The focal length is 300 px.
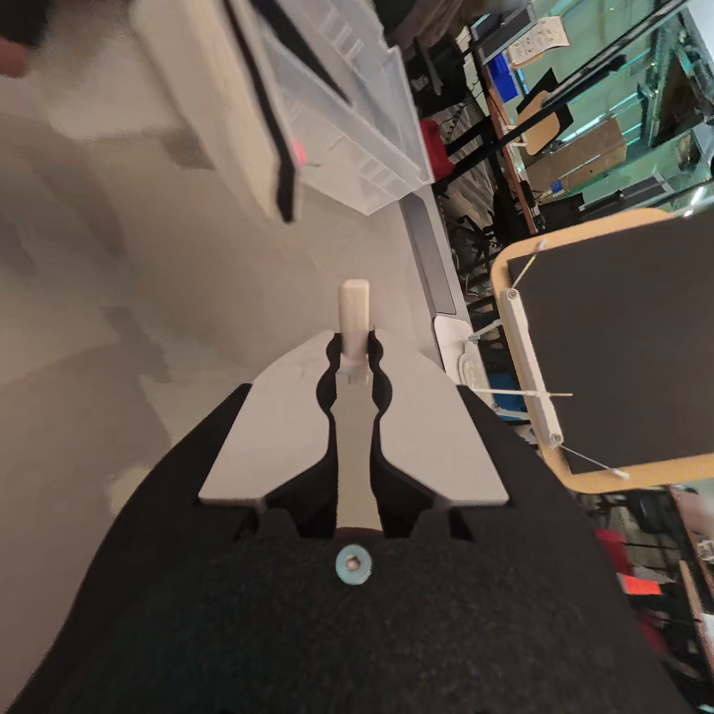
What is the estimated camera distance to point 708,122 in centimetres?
395.1

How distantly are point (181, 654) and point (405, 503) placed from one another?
1.82 inches

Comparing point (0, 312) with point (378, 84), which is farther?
point (378, 84)

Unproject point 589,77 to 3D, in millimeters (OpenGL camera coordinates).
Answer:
(599, 720, -771)

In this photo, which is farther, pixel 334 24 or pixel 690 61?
pixel 690 61

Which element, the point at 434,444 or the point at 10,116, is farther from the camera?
the point at 10,116

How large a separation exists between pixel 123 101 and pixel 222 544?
12.0 centimetres

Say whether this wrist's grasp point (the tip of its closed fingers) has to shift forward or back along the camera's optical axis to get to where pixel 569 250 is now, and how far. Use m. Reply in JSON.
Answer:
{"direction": "forward", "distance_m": 0.253}

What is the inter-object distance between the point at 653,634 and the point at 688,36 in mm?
7394

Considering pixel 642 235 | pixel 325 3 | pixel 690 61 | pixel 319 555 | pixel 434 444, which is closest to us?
pixel 319 555

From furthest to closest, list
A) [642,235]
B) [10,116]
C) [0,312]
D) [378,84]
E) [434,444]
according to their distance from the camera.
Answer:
[378,84] > [642,235] > [10,116] > [0,312] > [434,444]

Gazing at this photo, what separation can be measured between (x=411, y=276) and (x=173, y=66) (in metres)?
0.450

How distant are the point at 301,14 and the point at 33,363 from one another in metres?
0.462

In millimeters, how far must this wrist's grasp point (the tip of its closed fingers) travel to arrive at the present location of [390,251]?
363

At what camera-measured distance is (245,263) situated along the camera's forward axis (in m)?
0.266

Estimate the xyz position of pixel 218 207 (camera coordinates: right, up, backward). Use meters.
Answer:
(-0.121, 0.130, -0.261)

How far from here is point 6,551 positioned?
0.134 meters

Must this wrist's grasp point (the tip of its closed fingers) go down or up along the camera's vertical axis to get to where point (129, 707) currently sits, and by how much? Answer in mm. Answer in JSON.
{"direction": "down", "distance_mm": 52}

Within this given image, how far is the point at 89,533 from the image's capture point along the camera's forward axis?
15.4 centimetres

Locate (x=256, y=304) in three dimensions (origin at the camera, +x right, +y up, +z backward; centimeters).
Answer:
(-8.9, 4.6, -26.3)

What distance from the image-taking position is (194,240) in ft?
0.777

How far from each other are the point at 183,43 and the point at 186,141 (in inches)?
3.12

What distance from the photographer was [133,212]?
20.9cm

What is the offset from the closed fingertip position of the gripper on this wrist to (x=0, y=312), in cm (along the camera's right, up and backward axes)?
(-17.9, 1.3, -0.8)

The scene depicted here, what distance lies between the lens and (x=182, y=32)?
73 millimetres

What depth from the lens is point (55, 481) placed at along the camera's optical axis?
15.0 centimetres

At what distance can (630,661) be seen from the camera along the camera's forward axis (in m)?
0.043
